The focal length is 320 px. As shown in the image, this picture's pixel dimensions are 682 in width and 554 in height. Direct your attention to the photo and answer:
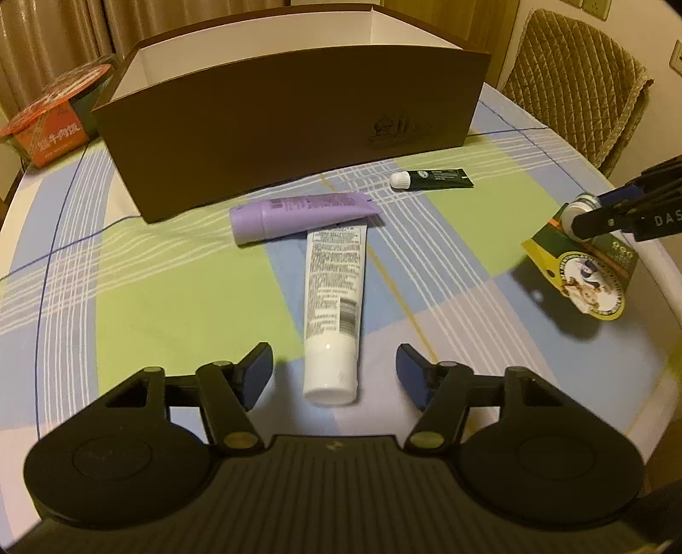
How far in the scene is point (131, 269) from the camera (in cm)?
21.5

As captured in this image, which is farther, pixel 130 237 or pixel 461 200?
pixel 461 200

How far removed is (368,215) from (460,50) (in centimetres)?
17.5

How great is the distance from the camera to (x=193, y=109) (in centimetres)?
18.2

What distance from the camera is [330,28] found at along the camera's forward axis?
0.357 meters

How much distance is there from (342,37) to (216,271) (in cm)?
39.2

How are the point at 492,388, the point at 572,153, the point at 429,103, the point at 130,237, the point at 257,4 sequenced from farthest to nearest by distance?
the point at 257,4, the point at 572,153, the point at 429,103, the point at 130,237, the point at 492,388

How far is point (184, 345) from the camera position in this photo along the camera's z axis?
0.183m

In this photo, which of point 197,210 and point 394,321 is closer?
point 394,321

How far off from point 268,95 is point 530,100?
890mm

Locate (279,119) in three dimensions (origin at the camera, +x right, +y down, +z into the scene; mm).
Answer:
(-42, -116, 219)

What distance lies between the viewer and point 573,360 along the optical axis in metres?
0.178

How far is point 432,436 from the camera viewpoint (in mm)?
62

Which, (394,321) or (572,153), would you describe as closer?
(394,321)

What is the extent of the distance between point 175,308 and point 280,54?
7.38 inches

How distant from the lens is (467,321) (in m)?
0.198

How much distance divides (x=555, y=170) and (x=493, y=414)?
0.313 m

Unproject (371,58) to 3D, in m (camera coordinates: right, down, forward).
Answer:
(0.028, -0.161, 0.200)

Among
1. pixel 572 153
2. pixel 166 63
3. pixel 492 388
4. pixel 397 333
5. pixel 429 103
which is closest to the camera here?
pixel 492 388

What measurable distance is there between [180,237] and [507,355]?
258mm

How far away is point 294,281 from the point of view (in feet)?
0.700

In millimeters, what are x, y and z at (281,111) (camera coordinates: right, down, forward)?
(-39, -120, 213)

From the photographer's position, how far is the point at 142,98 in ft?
0.517
